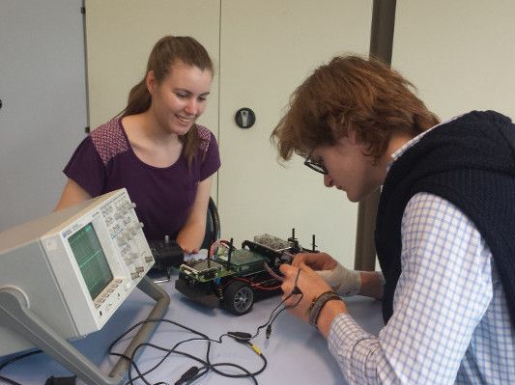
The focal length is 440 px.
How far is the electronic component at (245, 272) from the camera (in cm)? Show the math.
Edge pixels: (200, 305), (314, 235)
Real size ≈ 34.3 cm
Apparent size = √((314 - 200)² + (305 - 235)²) = 134 px
Depth = focal length · real size / apparent size = 440 · 34.3 / 134 = 112.6 cm
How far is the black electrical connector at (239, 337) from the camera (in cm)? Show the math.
Edge pixels: (227, 334), (251, 337)
Real size ≈ 5.5 cm
Apparent size = √((251 - 227)² + (337 - 334)²) = 24 px
Depth = focal length · real size / apparent size = 440 · 5.5 / 24 = 100.8 cm
